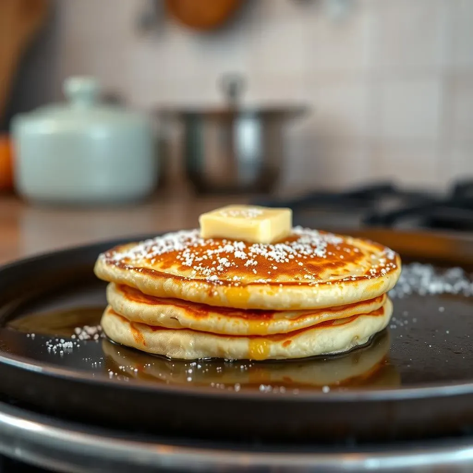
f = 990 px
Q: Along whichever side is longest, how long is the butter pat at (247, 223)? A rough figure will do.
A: 4 cm
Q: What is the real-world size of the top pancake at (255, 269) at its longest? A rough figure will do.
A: 11 cm
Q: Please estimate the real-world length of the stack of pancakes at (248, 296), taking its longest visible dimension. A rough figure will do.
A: 11 cm
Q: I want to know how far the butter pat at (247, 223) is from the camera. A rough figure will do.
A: 38 cm
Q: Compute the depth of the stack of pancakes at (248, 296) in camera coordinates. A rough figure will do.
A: 35 cm
